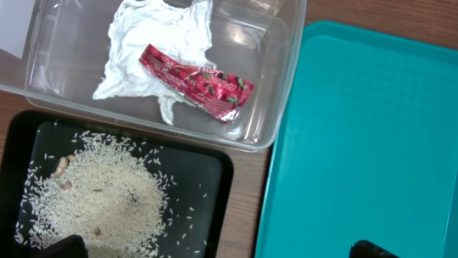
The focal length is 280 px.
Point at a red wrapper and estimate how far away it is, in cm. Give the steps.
Pixel: (220, 92)
Endpoints: (142, 55), (242, 105)
Apparent size = sqrt((242 - 142)^2 + (105 - 55)^2) = 112 px
True size: about 13.2 cm
Depth = focal length * true size / apparent size = 280 * 13.2 / 112 = 33.0 cm
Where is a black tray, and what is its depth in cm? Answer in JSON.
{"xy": [200, 166], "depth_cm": 37.5}
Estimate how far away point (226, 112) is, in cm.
34.4
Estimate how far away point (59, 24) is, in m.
0.355
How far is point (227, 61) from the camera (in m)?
0.377
